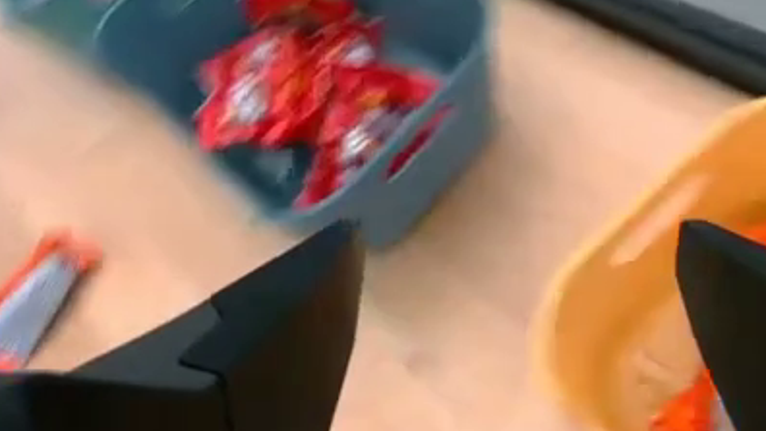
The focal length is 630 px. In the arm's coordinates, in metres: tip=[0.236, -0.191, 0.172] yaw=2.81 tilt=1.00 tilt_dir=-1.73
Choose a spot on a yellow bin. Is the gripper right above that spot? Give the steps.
Yellow bin: pixel (753, 200)
Where the gripper would land: (603, 417)
Gap right in the image ≈ 0.070 m
Gap up in the image ≈ 0.076 m
Image right, in the arm's axes = (cos(yaw), sin(yaw)) = (cos(2.81), sin(2.81)) = (-0.946, 0.326)
Image up, in the arm's axes = (-sin(yaw), cos(yaw)) = (-0.326, -0.946)
Move = gap right × image right + gap up × image up = 0.070 × (-0.946, 0.326) + 0.076 × (-0.326, -0.946) = (-0.091, -0.049) m
Target = tip + move = (0.236, -0.191) + (-0.091, -0.049) = (0.145, -0.240) m
Length of the move = √((-0.091)² + (-0.049)²) = 0.103 m
Lined up (within 0.02 m)? 0.103 ≥ 0.02, so no
